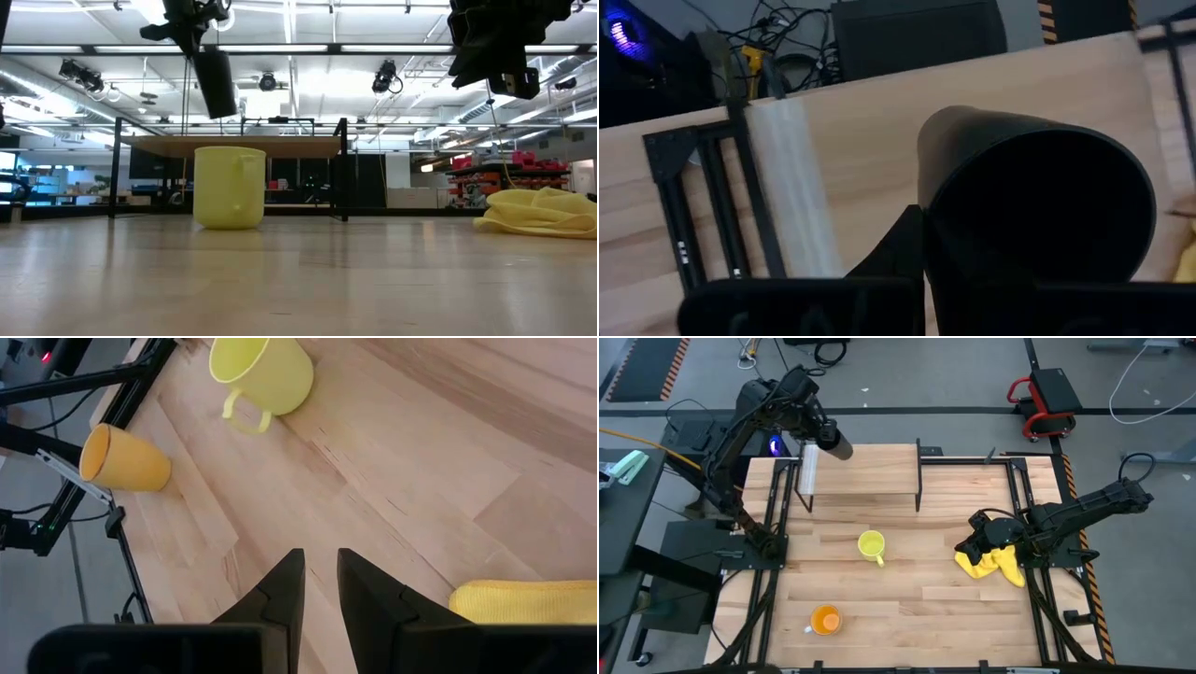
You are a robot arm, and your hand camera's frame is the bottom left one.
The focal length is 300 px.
Prompt: Tell me the sideways offset of the yellow cloth located at (527, 602) relative to the end effector. Roughly is fine.
Response: right by 15cm

Prompt: What depth would a depth sensor at the camera report for the yellow cloth located at (527, 602)? Roughly is fine.
Response: about 20cm

Prompt: Robot, how far up or down in your own frame do you need to shift to line up with the yellow cloth located at (527, 602)? Roughly is fine.
Response: down by 7cm

